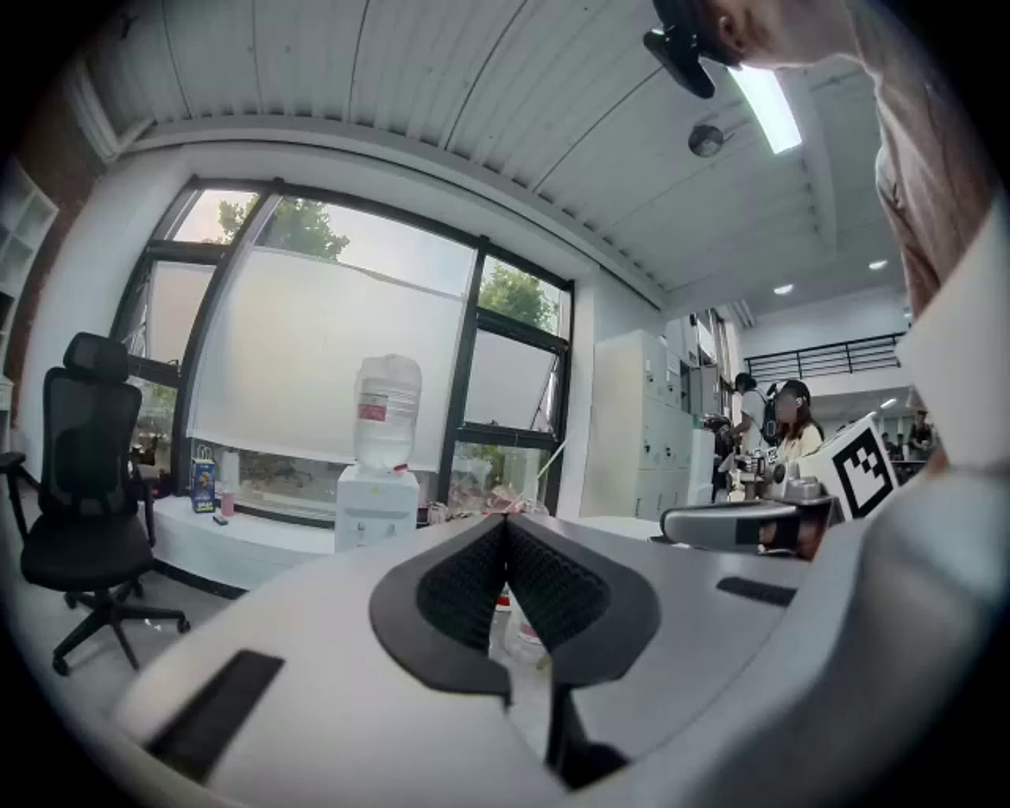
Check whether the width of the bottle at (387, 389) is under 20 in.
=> Yes.
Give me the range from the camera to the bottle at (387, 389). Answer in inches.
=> That's 33.1 in.
